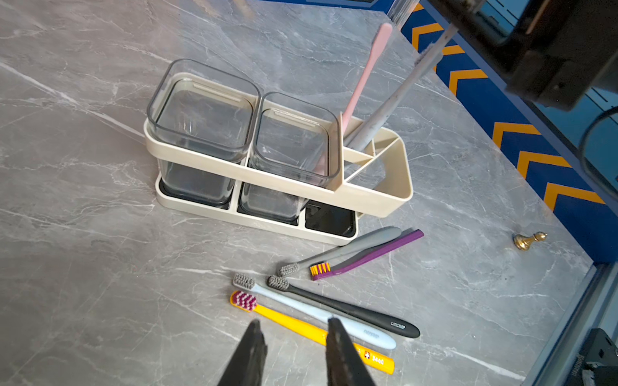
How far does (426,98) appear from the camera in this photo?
0.570m

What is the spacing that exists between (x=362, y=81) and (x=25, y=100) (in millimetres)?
343

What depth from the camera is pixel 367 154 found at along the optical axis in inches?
9.63

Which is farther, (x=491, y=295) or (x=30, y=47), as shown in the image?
(x=491, y=295)

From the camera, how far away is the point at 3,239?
0.652ft

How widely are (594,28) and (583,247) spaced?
678 mm

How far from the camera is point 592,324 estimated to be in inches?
16.75

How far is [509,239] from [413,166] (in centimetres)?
19.7

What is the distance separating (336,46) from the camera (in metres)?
0.532

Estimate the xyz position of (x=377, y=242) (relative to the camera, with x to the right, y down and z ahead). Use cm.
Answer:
(8.6, 5.9, 33.3)

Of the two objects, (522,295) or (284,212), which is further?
(522,295)

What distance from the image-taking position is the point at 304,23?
52.8 centimetres

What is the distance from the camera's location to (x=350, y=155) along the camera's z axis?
23.3 centimetres

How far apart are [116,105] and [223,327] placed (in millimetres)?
262

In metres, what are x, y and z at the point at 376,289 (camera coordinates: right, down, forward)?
(0.079, 0.107, 0.311)

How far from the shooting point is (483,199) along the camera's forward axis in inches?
18.75

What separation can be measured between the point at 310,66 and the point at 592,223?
644mm

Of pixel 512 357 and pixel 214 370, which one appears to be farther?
pixel 512 357

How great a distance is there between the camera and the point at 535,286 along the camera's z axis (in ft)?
1.380

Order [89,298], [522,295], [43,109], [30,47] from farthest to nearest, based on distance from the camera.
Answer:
[522,295], [30,47], [43,109], [89,298]

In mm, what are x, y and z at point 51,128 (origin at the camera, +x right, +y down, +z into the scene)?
(-264, -62, 250)

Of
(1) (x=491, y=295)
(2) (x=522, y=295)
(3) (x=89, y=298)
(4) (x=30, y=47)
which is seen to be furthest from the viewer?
(2) (x=522, y=295)

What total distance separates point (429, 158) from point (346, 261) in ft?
0.893
